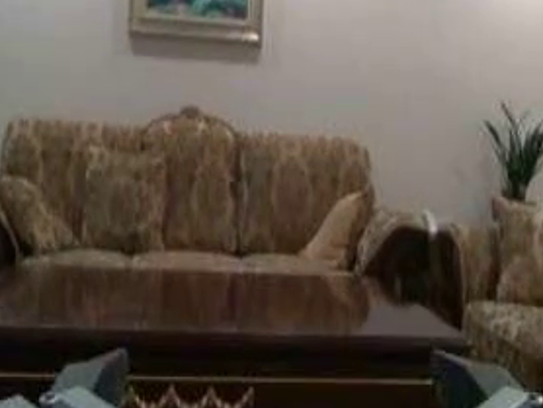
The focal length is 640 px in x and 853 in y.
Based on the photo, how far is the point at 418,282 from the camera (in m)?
2.95

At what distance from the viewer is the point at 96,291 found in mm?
2065

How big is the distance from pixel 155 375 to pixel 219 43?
2.23 metres

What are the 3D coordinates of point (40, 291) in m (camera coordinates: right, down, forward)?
(-0.741, 0.209, 2.021)

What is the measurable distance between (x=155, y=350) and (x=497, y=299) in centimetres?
149.4

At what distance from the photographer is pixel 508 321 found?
2.27 m

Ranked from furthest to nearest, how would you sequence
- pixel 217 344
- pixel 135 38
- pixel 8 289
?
pixel 135 38 → pixel 8 289 → pixel 217 344

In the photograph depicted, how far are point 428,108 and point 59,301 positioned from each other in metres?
2.60

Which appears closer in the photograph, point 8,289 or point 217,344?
point 217,344

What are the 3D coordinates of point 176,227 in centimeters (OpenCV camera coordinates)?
(-49.7, 8.7, 334.2)

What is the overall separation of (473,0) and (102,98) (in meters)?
2.27

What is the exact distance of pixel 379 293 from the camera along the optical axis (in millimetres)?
2341

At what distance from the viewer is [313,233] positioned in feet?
11.23

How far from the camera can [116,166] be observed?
3220 millimetres

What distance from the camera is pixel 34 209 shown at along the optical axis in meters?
2.90

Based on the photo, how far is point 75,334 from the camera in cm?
166.0

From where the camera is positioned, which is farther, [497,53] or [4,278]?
[497,53]

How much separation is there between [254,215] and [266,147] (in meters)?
0.29

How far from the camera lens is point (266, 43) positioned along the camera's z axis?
12.176ft

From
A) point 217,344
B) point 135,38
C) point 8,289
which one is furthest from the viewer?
point 135,38

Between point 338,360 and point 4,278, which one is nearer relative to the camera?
point 338,360

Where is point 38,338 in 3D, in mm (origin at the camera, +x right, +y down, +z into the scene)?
(-608, 262, 1647)

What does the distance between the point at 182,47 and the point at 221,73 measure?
0.828 feet
